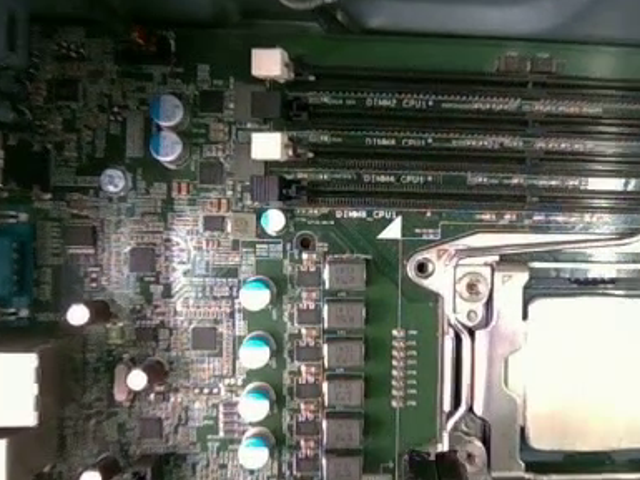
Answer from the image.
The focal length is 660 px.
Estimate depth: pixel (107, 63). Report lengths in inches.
7.2
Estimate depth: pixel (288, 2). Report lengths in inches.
6.5
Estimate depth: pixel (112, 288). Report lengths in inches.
7.2
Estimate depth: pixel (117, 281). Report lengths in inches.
7.2
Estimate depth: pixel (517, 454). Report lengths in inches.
6.8
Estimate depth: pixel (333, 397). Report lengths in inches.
6.9
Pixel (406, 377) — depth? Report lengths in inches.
7.1
